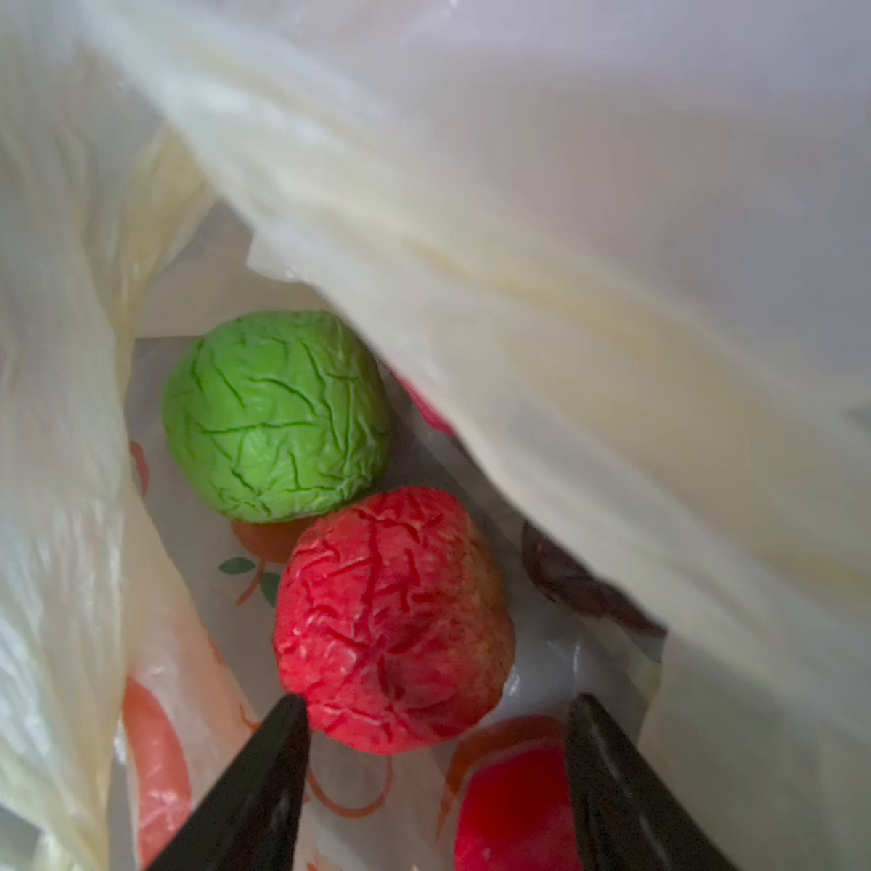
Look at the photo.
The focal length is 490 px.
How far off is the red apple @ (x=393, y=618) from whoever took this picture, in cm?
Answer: Approximately 10.8 cm
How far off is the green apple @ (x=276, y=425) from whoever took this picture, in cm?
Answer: Approximately 12.0 cm
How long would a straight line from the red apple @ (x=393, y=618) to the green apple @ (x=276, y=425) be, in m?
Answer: Approximately 0.052 m
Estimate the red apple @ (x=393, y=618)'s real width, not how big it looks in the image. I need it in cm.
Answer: Approximately 5.6 cm
